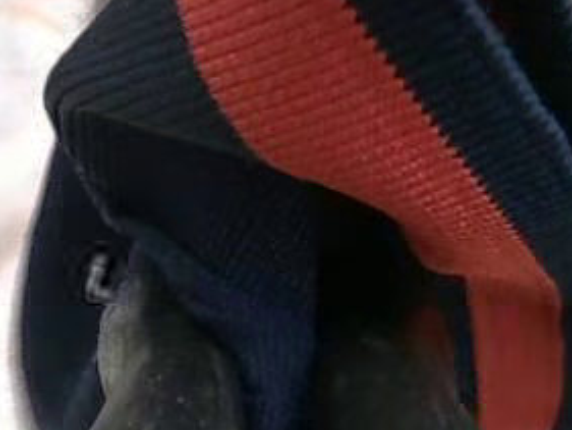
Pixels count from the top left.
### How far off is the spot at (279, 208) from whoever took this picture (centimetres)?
Roughly 7.2 centimetres.

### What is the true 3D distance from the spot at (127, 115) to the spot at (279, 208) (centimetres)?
I get 1.5 centimetres.

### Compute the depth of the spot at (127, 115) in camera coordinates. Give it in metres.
Its depth is about 0.069 metres.

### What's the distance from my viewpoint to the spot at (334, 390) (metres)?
I'd estimate 0.067 metres.

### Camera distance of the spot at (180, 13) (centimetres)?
The spot at (180, 13) sits about 6.1 centimetres away.

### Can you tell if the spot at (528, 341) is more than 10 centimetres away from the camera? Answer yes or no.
no

